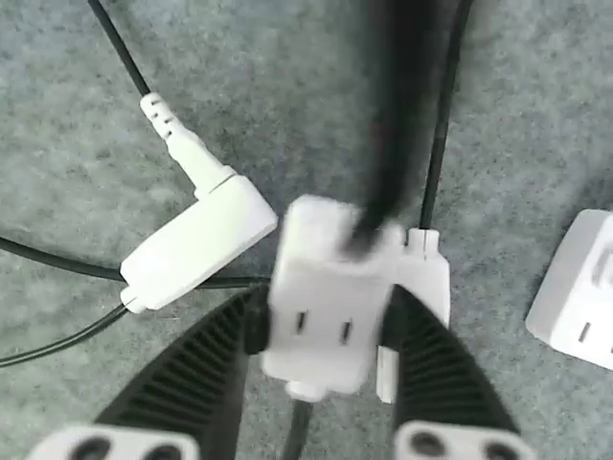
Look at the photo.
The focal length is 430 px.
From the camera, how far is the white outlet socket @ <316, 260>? 116 mm
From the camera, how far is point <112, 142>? 162 mm
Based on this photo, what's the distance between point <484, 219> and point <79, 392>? 171 mm
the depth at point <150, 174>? 162 mm
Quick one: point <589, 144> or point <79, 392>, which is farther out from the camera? Point <79, 392>
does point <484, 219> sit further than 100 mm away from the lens Yes
